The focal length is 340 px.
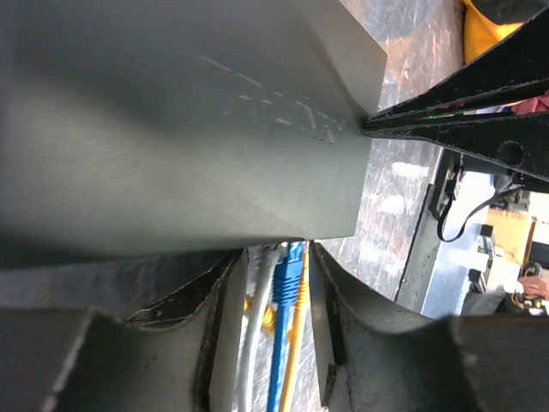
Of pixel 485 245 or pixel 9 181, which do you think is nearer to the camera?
pixel 9 181

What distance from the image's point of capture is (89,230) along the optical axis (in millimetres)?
75

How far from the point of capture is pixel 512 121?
3.98 inches

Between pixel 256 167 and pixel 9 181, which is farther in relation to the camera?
pixel 256 167

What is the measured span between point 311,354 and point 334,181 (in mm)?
136

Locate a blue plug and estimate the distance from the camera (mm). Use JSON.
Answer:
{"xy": [289, 279], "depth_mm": 158}

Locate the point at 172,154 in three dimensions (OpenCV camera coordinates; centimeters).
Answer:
(-2.8, -1.4, 8.9)

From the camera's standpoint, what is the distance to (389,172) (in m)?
0.280

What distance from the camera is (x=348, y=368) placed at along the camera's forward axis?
6.2 centimetres

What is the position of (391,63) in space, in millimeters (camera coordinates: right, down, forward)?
(82, -105, 244)

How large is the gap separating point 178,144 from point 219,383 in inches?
2.41

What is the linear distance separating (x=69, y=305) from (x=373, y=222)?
8.86 inches

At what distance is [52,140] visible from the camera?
6.6 centimetres

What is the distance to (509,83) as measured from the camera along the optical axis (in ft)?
0.327

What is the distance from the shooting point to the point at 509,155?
104 millimetres

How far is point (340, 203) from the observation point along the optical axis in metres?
0.167

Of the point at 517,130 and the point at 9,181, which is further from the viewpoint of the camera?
the point at 517,130

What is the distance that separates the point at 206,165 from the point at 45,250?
0.147ft
